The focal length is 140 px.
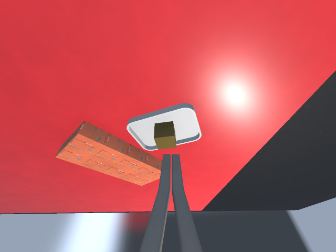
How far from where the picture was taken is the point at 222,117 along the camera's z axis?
0.889 ft

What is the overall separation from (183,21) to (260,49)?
0.106 m

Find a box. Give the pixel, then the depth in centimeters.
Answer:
(109, 155), 30.1 centimeters

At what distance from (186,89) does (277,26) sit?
12.9 cm

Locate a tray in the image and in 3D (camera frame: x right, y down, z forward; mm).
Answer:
(178,119), at (20, -13, 267)

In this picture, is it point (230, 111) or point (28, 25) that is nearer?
point (28, 25)

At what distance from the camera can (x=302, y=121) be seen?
1.432 m

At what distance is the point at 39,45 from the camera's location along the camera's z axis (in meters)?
0.173

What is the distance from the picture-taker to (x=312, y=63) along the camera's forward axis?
198 mm

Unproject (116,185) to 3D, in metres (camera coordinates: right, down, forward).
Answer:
(-0.186, 0.214, 0.509)

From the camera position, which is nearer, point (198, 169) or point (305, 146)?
point (198, 169)

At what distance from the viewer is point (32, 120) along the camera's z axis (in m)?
0.264

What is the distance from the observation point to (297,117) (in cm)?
138.6

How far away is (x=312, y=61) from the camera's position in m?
0.195

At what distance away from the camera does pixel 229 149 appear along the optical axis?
1.161 ft

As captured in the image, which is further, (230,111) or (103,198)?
(103,198)

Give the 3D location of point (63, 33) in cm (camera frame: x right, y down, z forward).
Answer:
(-12.2, -10.8, 16.5)

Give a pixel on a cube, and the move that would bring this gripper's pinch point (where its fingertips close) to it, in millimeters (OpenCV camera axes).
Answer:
(165, 135), offset (-8, -10, 128)

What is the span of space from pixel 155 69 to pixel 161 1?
0.073 m

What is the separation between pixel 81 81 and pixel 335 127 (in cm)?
232.8
